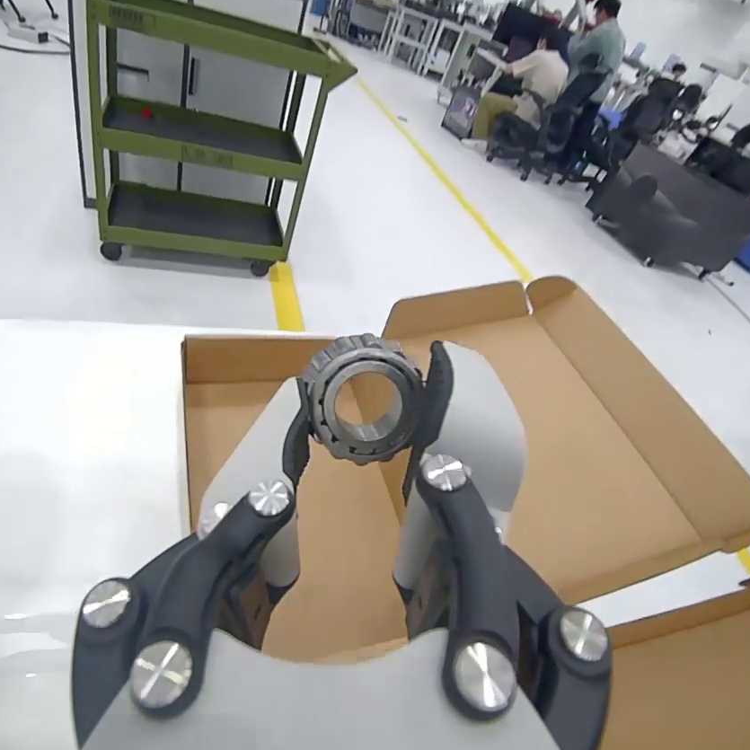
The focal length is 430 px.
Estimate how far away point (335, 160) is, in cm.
253.2
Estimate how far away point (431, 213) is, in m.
2.395
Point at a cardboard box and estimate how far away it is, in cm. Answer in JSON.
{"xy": [630, 491], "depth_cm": 37.7}
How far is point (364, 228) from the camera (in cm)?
206.9
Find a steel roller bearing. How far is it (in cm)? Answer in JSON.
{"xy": [350, 357], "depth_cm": 11.9}
